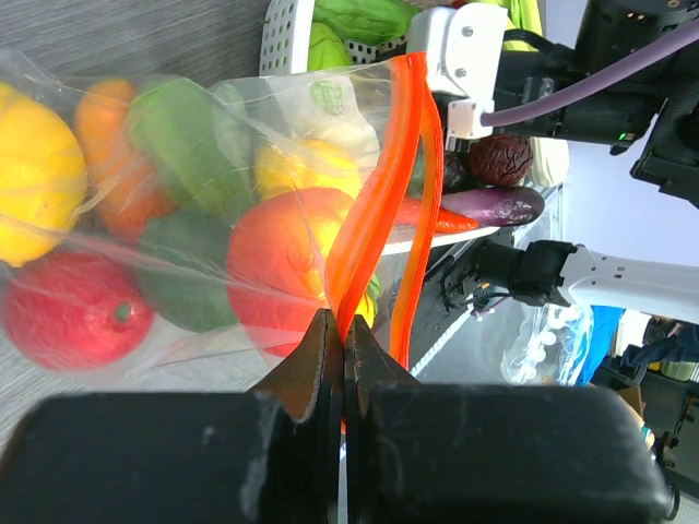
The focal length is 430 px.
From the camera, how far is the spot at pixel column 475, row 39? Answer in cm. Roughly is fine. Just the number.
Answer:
22
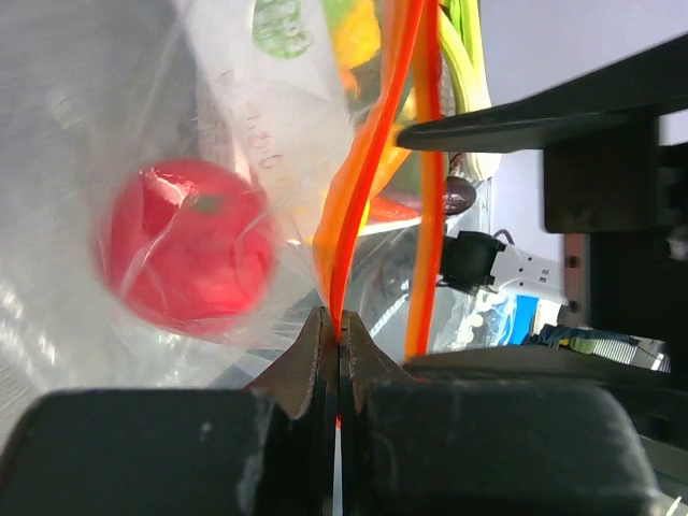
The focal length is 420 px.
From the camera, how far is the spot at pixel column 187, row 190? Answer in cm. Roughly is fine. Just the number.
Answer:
33
